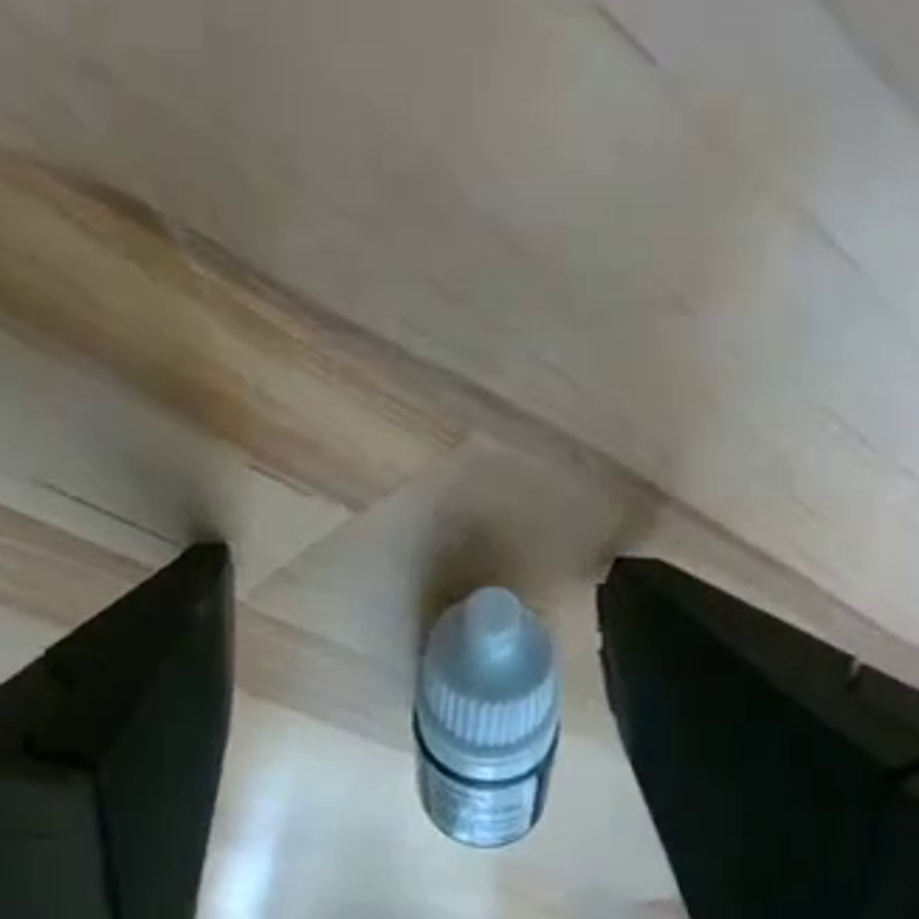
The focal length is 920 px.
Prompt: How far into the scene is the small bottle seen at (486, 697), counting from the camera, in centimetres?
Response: 9.9 centimetres

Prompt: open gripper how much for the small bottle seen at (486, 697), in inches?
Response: 0.6 inches

